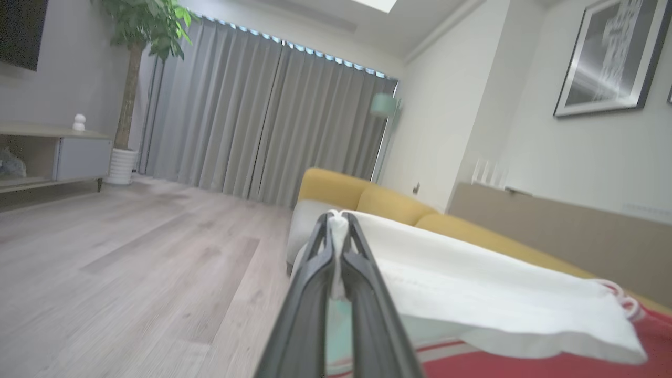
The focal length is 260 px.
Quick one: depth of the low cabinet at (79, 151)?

Roughly 180.5 centimeters.

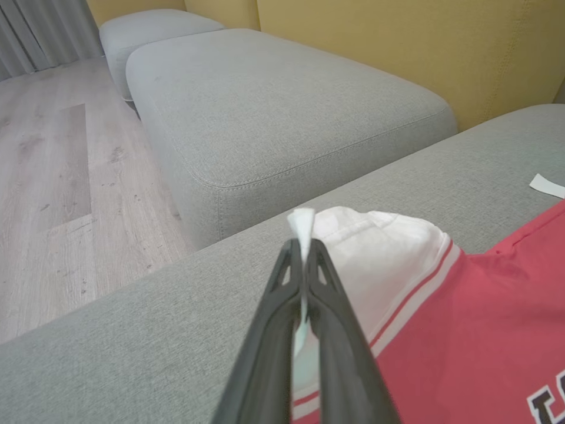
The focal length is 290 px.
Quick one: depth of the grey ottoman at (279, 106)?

Roughly 53.5 centimeters.

